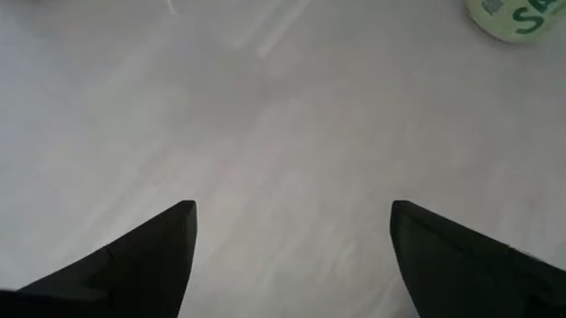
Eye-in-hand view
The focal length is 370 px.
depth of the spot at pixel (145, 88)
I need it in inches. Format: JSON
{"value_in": 8.4}
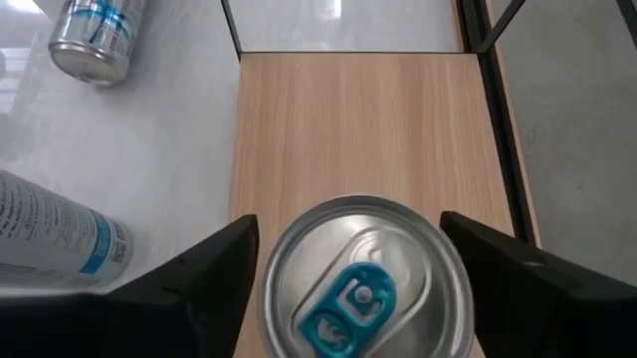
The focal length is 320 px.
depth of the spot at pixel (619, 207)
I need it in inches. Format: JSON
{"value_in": 44.8}
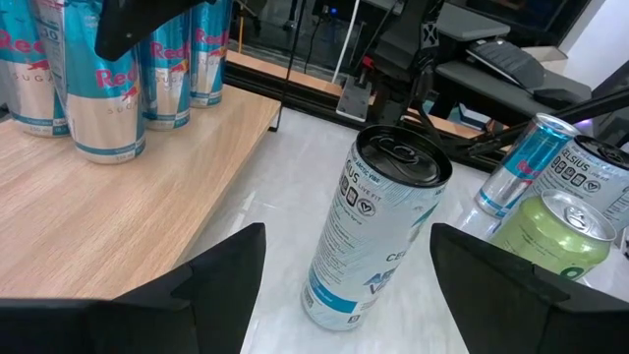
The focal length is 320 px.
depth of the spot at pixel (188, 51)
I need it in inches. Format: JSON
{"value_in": 11.3}
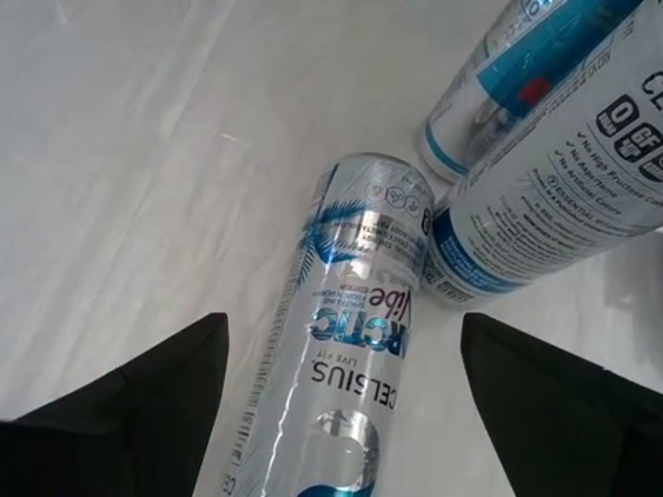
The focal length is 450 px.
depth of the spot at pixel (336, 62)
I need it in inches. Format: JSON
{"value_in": 11.1}
